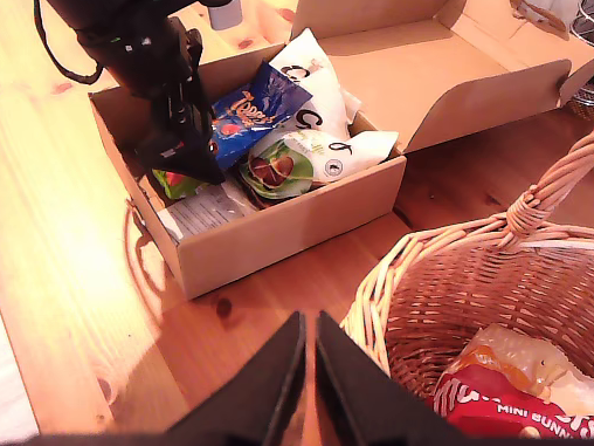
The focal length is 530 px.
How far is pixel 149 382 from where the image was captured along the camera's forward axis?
0.37m

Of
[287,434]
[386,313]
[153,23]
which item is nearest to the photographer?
[287,434]

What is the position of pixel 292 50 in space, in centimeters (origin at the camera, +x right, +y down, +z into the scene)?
(-0.4, -16.7, 51.2)

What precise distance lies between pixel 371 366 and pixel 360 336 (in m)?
0.17

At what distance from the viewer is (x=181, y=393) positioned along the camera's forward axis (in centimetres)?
36.4

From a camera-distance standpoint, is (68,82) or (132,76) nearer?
(132,76)

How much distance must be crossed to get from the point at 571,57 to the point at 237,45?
374 millimetres

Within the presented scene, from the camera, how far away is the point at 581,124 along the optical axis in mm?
580

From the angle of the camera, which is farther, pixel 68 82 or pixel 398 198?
pixel 68 82

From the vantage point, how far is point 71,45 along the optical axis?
24.98 inches

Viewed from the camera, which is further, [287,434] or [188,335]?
[188,335]

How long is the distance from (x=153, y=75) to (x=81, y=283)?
0.581 ft

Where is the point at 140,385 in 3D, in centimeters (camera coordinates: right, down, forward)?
(-10.7, 11.1, 36.6)

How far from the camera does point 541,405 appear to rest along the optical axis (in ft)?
1.01

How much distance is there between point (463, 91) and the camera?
40.8cm

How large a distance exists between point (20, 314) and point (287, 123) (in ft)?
0.85

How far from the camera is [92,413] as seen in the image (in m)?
0.35

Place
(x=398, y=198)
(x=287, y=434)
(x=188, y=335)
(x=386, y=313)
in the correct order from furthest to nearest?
(x=398, y=198), (x=188, y=335), (x=386, y=313), (x=287, y=434)

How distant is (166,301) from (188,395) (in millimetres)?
79

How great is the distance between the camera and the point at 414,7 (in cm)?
60.6

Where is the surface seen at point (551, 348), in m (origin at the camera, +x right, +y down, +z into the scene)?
(0.163, 0.080, 0.341)

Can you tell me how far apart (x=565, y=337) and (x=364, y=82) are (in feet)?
0.95

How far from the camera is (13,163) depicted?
501mm
